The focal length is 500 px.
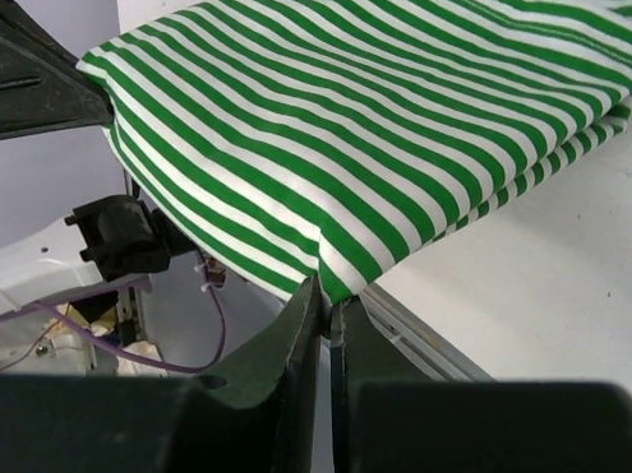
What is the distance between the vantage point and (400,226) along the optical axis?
0.14 meters

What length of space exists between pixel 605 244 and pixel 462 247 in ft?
0.31

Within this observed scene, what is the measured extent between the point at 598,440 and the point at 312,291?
9.9 cm

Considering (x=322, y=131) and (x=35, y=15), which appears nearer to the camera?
(x=322, y=131)

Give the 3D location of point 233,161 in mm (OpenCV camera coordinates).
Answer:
(-28, -25, 169)

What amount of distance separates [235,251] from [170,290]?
734 millimetres

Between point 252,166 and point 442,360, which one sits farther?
point 442,360

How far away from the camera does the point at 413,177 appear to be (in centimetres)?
15.1

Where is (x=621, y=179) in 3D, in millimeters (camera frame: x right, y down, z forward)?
(147, -28, 230)

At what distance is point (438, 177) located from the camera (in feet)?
0.49

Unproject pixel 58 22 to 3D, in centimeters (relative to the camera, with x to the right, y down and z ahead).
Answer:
(-35.8, -29.8, 71.3)

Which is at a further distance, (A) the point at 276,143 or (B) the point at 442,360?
(B) the point at 442,360

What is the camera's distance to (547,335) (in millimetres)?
288

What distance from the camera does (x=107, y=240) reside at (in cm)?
54.0

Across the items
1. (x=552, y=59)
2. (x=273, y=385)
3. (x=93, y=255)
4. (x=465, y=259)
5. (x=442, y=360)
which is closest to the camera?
(x=273, y=385)

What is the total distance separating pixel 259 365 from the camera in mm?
82

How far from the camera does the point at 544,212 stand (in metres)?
0.27

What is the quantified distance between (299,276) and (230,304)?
542 mm

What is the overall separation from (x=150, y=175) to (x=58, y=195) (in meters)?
0.72

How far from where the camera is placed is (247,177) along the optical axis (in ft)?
0.54

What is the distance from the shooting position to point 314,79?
194 millimetres

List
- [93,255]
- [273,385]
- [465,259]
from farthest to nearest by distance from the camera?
[93,255], [465,259], [273,385]

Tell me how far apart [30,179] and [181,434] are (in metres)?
0.88
